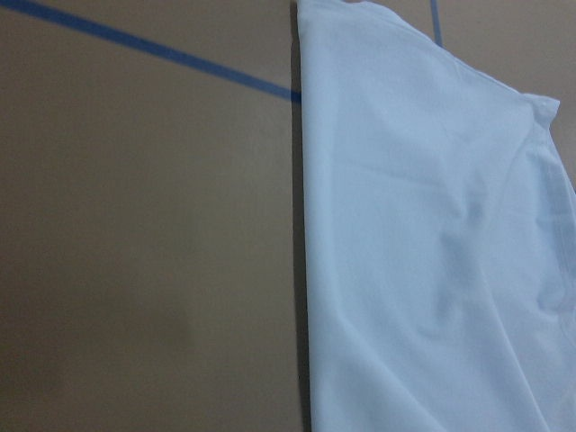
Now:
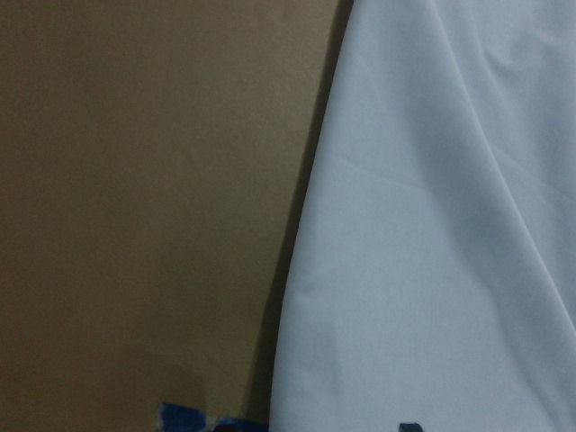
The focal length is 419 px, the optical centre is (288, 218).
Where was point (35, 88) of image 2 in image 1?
out of view
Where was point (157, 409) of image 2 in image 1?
out of view
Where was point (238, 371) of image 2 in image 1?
out of view
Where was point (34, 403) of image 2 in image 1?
out of view
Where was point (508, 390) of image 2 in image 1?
out of view
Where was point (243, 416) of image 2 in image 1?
out of view
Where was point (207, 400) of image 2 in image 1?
out of view
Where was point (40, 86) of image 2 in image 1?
out of view
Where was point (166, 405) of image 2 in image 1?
out of view
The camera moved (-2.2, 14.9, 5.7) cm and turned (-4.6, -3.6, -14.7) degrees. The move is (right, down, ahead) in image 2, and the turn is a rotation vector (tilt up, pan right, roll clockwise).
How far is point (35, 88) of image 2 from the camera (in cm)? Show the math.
In image 1: out of view, so can't triangulate
Depth ≈ 13.7 cm
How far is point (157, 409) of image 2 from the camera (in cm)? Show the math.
In image 1: out of view, so can't triangulate
Depth ≈ 15.2 cm
